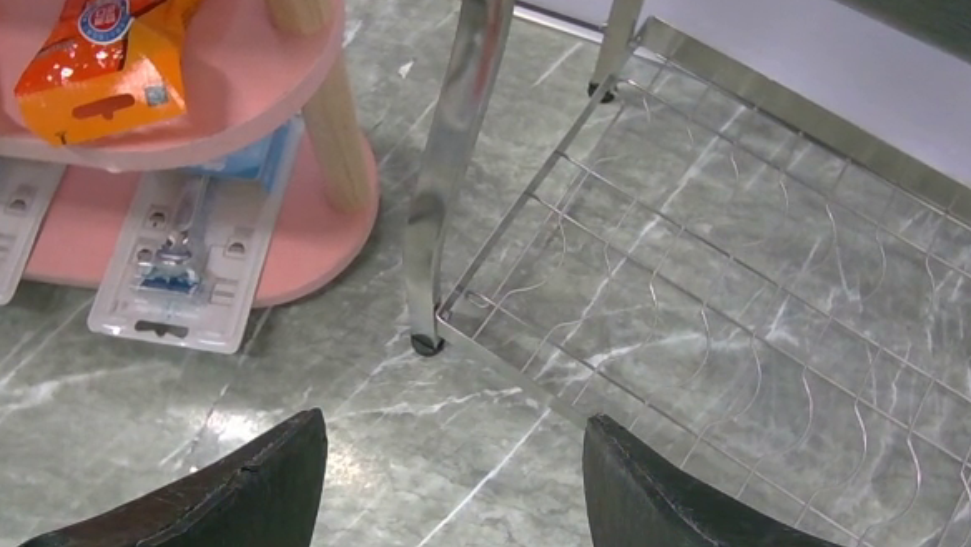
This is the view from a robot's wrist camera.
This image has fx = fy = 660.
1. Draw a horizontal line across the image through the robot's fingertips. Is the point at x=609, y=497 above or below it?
below
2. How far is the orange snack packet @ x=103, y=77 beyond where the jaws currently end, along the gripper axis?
17.4cm
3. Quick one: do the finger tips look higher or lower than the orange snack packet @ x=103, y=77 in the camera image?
lower
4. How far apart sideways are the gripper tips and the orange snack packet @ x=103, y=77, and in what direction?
14.9cm to the left
